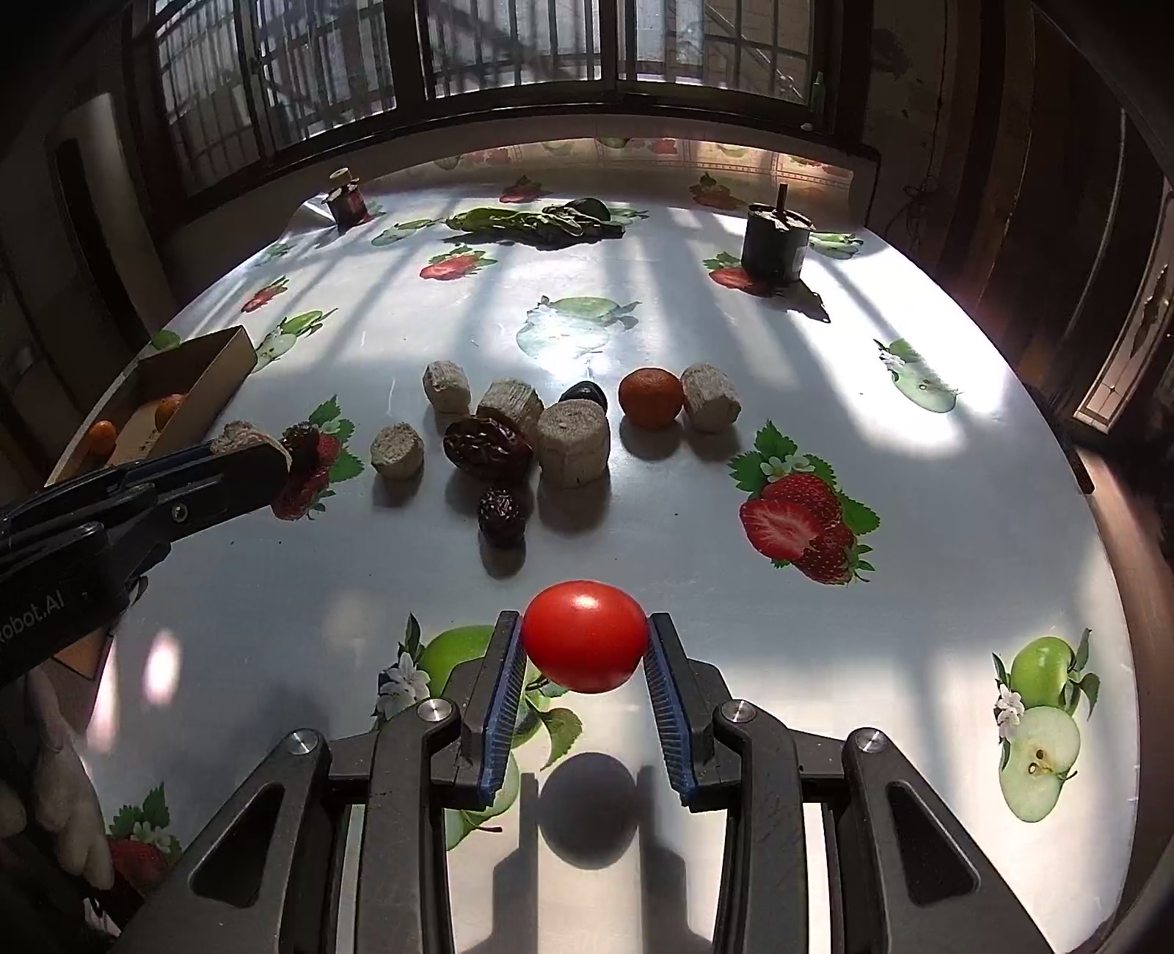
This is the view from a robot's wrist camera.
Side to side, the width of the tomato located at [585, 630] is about 3.1 cm.
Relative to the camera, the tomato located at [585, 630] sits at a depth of 10.3 cm.
